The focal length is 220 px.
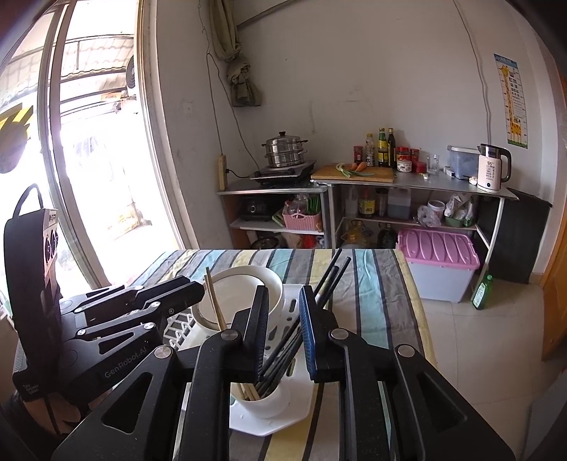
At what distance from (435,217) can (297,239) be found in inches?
39.06

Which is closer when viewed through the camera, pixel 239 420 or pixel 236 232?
pixel 239 420

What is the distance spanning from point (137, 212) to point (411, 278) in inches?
158.41

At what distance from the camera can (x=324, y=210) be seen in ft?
3.84

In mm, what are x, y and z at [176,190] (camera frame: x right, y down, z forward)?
(-626, -279, 1172)

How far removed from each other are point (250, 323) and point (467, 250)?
1.42 meters

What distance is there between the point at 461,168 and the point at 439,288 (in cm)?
71.9

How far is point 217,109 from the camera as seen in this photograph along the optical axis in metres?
1.26

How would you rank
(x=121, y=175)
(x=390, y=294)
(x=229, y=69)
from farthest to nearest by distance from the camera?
(x=121, y=175) > (x=229, y=69) > (x=390, y=294)

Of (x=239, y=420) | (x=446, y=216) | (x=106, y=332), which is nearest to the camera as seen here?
(x=106, y=332)

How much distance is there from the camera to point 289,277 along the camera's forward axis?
477 mm

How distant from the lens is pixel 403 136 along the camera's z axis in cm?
114.9

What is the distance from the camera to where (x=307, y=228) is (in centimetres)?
127.3

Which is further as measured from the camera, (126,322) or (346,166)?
(346,166)

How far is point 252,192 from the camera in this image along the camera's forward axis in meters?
1.26

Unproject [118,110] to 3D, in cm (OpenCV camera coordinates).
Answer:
(-234.1, -182.1, 205.5)

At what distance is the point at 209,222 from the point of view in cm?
138.8

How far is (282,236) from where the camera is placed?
1685mm

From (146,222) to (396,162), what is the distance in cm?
365.2

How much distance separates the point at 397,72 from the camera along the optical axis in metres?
0.95

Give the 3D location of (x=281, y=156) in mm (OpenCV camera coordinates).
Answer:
(-5, -498, 1275)

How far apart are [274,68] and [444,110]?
1233 mm

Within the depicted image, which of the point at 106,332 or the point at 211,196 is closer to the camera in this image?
the point at 106,332
